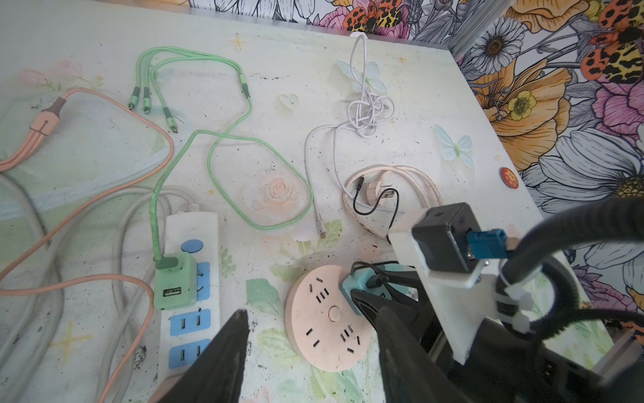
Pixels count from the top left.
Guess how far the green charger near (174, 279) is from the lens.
I'd say 0.182 meters.
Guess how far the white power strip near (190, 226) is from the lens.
I'd say 0.240 meters.
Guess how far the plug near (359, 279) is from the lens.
I'd say 0.233 meters.
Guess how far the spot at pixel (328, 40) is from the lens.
I'd say 0.482 meters.
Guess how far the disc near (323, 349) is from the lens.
I'd say 0.240 meters.
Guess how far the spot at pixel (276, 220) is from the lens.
I'd say 0.305 meters.
